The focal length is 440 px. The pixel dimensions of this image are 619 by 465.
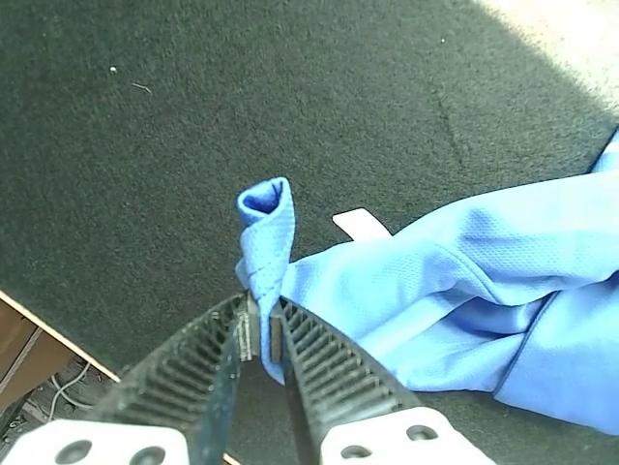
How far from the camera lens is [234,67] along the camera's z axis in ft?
0.703

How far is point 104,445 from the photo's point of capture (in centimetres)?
6.9

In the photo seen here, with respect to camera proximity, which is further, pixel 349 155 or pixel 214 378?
pixel 349 155

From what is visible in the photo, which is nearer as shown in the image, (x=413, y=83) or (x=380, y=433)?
(x=380, y=433)

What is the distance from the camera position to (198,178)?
228 millimetres

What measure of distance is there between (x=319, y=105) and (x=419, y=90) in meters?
0.047

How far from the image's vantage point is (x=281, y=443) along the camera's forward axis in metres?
0.252

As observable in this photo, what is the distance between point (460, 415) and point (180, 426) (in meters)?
0.201

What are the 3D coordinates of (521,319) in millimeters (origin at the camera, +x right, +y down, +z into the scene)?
(99, 41, 196)

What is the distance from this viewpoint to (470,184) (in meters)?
0.209

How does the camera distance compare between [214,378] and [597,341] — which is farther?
[597,341]

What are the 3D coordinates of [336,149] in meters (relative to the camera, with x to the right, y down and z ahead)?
(0.018, -0.038, 0.216)

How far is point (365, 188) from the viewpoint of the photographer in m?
0.217

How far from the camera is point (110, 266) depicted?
0.802ft

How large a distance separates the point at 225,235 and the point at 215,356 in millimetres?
136

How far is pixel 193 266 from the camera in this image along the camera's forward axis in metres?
0.237

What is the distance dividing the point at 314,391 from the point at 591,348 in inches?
6.26
